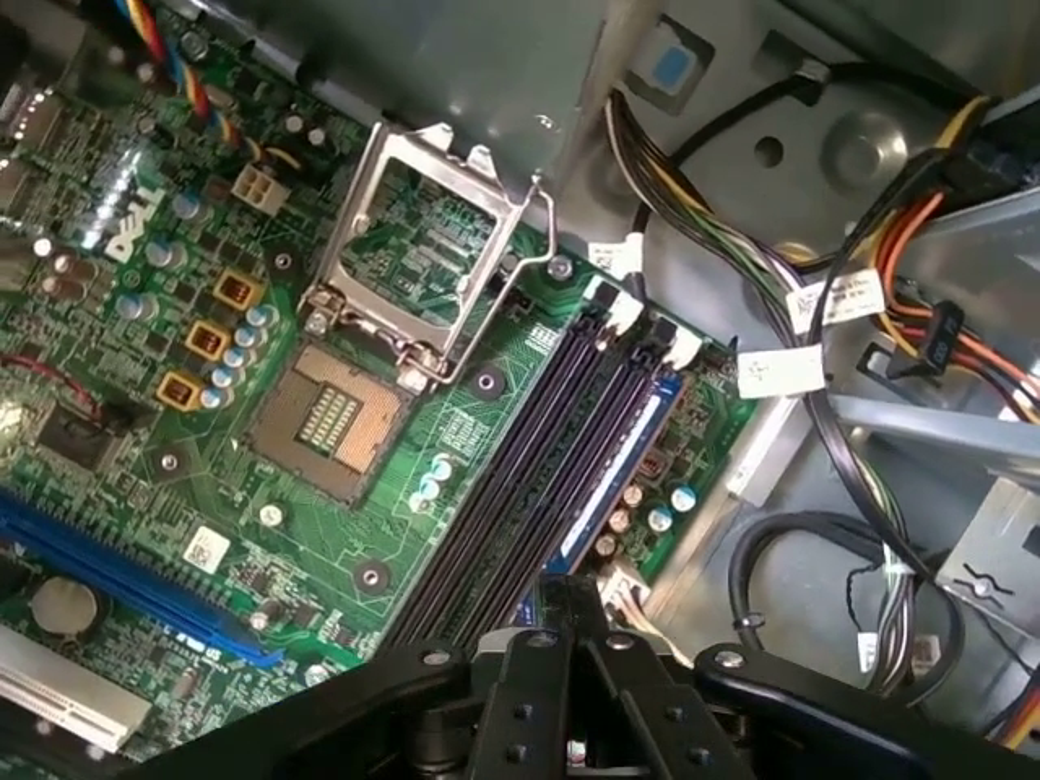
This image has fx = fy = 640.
**What's the camera depth reading for the open processor socket seen at (332, 416)? Give it in centimeters. Round it. Return JSON.**
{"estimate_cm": 21}

**How wide should I open the fingers to get around the open processor socket seen at (332, 416)? Give it in centimeters. Round it. Return JSON.**
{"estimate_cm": 4}

**how far the ram seen at (629, 455) from the open processor socket seen at (332, 416)
Give it in centimeters. Round it. Return JSON.**
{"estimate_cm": 10}

